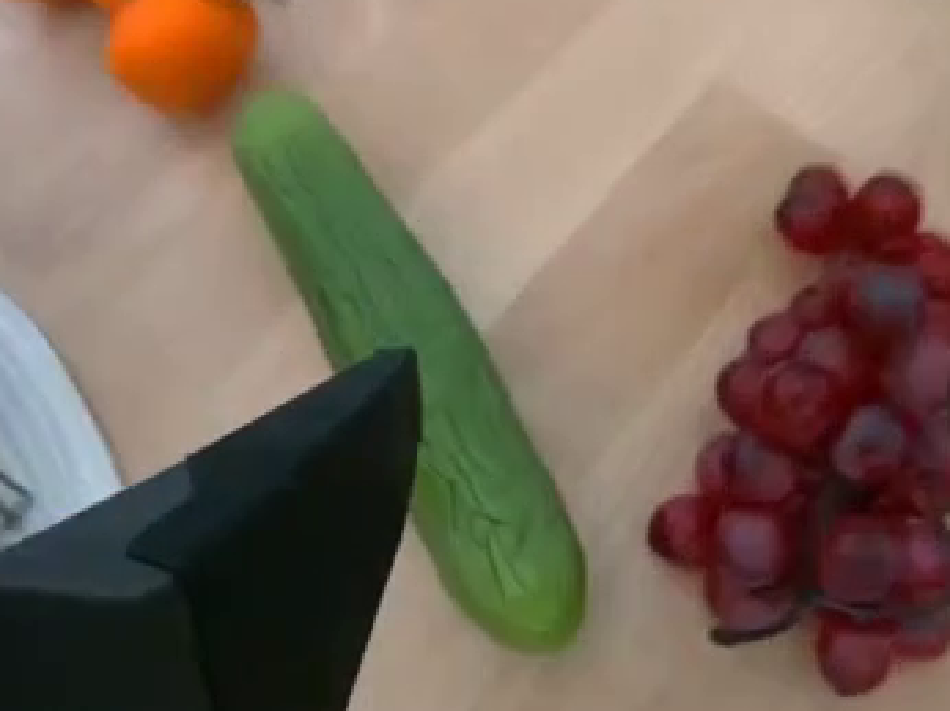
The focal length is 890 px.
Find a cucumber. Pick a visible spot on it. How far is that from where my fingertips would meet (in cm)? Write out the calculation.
Where the fingertips would meet: pixel (682, 397), depth ≈ 11.0 cm
Cucumber: pixel (487, 506), depth ≈ 19.8 cm
Ahead = object depth - fingertip depth = 19.8 - 11.0 = 8.8 cm
Right of the fingertips ≈ -3.5 cm
Down from the fingertips ≈ 4.0 cm
Straight-line distance = √(ahead² + right² + down²) = √(8.8² + (-3.5)² + 4.0²) = 10.3 cm
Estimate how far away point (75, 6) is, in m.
0.295
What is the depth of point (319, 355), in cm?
24.8
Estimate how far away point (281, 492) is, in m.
0.072
